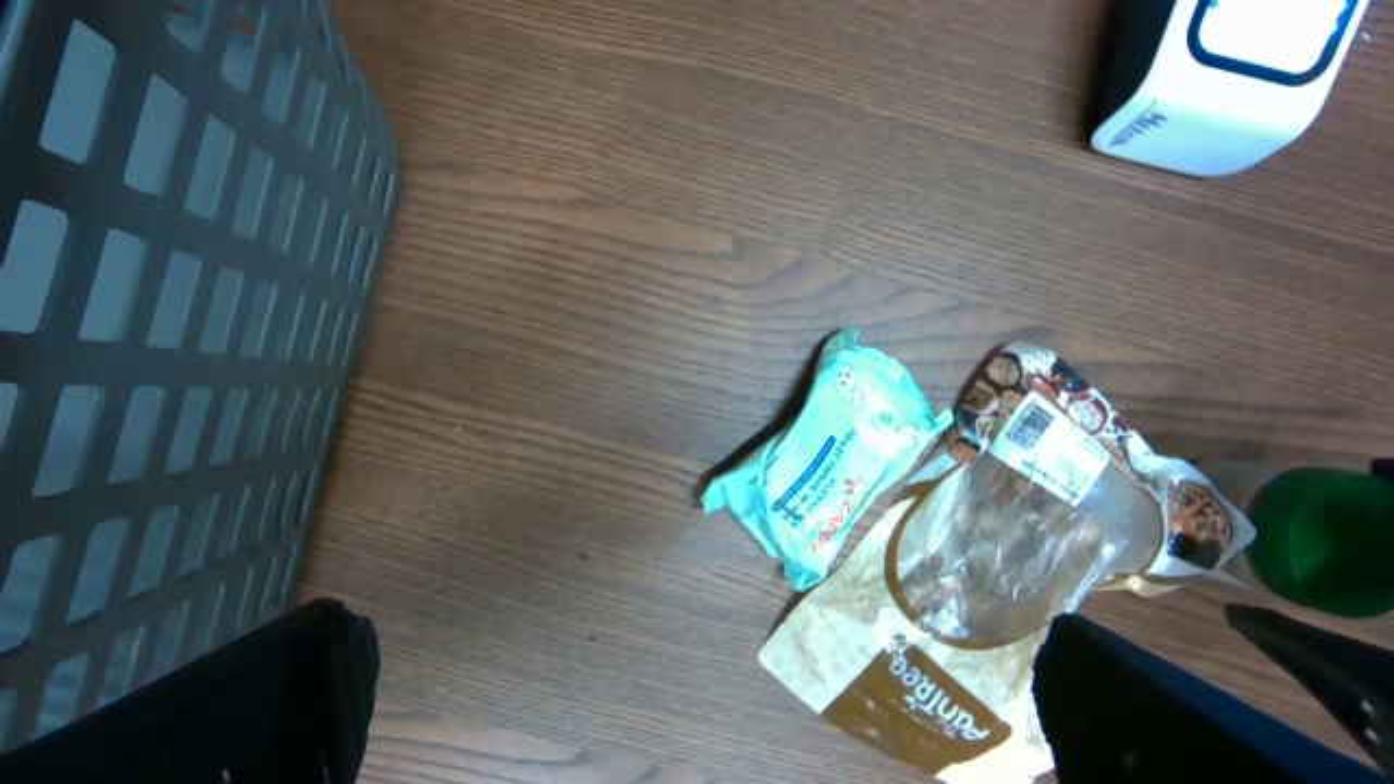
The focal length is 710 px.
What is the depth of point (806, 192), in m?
0.39
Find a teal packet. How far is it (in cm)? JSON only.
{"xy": [806, 482], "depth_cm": 35.4}
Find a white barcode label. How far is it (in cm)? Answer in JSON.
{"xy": [1042, 445], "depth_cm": 36.0}
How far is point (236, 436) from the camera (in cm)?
25.0
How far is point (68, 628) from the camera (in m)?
0.18
